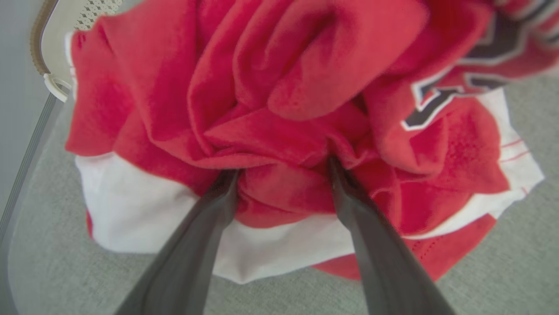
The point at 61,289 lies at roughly 10.4cm from the camera.
